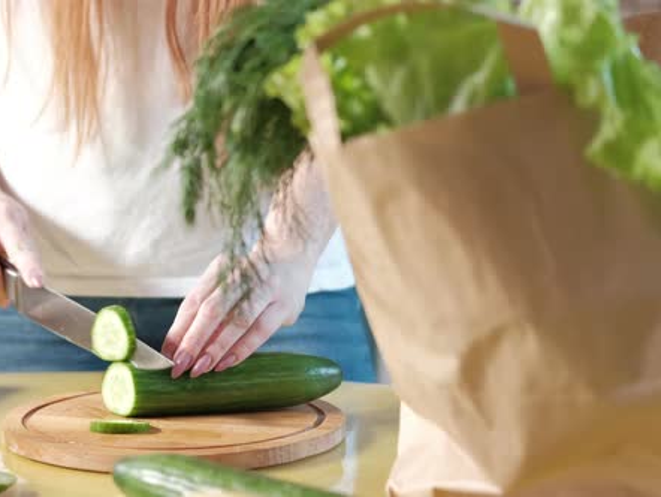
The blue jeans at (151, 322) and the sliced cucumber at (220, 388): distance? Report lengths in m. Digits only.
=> 0.24
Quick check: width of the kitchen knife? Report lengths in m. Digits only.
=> 0.03
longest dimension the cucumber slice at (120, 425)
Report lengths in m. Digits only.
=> 0.05
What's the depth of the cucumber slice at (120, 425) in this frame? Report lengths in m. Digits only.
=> 1.55
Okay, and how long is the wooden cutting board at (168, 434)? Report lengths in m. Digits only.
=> 0.26
